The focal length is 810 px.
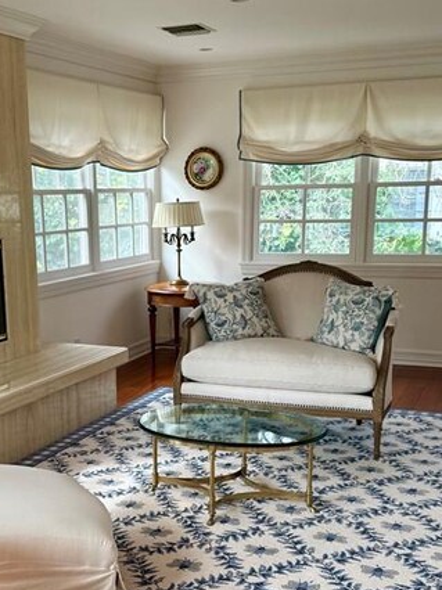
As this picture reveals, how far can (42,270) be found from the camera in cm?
576

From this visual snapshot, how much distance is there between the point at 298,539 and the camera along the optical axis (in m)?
3.37

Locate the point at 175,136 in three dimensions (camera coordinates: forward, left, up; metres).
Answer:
(7.34, 0.42, 1.40)

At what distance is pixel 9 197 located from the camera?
487 centimetres

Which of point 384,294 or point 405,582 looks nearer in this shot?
point 405,582

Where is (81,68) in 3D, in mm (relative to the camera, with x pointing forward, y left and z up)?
(6115, 1046, 1674)

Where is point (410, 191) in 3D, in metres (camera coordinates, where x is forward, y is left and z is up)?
(6.75, -1.51, 0.82)

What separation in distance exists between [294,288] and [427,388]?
1.38m

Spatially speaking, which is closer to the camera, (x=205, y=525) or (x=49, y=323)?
(x=205, y=525)

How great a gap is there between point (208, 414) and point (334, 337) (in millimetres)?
1272

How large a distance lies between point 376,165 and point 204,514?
4016 mm

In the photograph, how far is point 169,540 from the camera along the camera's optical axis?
131 inches

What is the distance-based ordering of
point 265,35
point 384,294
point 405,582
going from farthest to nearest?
point 265,35 > point 384,294 > point 405,582

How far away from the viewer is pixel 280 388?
4.68 metres

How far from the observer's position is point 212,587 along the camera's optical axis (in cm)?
294

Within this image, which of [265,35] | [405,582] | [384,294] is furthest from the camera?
[265,35]

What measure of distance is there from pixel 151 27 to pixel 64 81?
0.77 metres

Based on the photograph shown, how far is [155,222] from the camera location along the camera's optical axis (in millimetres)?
6520

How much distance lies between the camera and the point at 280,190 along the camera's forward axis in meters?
7.13

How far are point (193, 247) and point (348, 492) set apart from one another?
3833 mm

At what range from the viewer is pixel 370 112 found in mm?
6644

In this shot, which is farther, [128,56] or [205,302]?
[128,56]

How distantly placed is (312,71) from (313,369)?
318cm
